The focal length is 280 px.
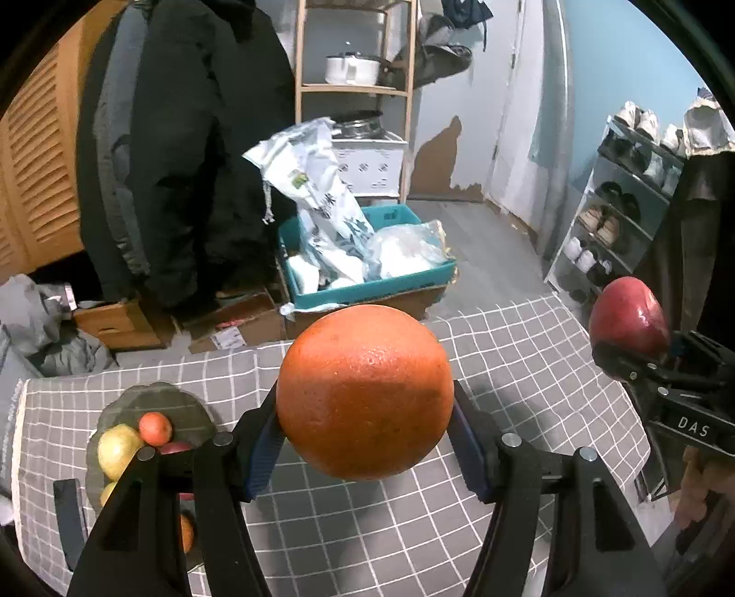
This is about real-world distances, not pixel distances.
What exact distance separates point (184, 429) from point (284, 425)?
0.312 meters

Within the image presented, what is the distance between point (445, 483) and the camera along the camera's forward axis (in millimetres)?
282

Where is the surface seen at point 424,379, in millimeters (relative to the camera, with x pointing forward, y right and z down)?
(83, 18, 21)

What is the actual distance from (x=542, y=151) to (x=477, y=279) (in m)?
1.001

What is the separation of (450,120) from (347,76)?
1.086 meters

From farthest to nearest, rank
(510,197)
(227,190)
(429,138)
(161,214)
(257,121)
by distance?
(510,197), (429,138), (227,190), (257,121), (161,214)

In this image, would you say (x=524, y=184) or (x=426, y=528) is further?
(x=524, y=184)

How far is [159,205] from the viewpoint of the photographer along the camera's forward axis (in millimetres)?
364

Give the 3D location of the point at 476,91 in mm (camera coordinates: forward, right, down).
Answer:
(1195, 652, -1288)

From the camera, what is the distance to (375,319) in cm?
9.0

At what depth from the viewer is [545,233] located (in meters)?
1.294

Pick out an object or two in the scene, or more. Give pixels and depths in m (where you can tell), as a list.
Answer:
- yellow-green fruit (118, 450)
- dark green plate (156, 402): 0.292 m
- small orange fruit (155, 427): 0.251 m
- big orange (365, 393): 0.076 m

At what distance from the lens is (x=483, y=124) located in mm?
1369

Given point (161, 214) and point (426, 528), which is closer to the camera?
point (426, 528)

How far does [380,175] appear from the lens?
70.0 centimetres

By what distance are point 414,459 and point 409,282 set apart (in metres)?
0.501

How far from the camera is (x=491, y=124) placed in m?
1.371

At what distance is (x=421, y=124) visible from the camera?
4.361 feet
